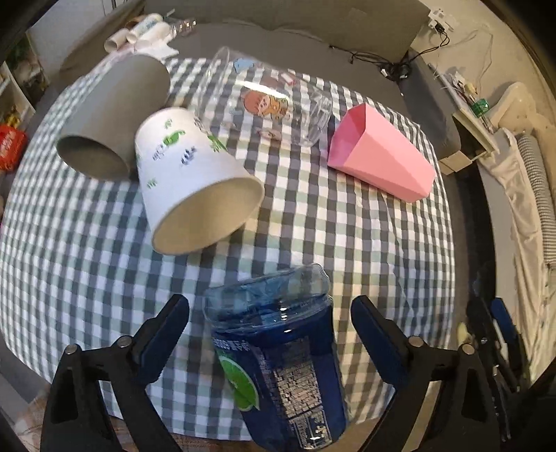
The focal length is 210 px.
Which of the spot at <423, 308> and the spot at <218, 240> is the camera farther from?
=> spot at <423, 308>
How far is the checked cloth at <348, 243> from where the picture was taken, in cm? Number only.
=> 17.3
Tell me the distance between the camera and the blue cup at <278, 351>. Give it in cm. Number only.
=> 8.3
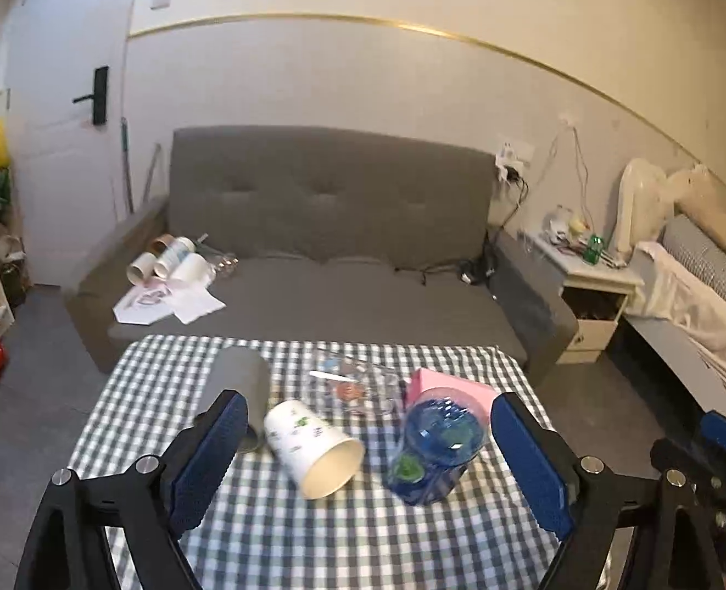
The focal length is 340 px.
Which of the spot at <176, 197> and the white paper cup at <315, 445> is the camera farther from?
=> spot at <176, 197>
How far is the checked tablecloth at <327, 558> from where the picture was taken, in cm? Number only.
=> 22.3
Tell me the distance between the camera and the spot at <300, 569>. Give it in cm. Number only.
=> 21.1
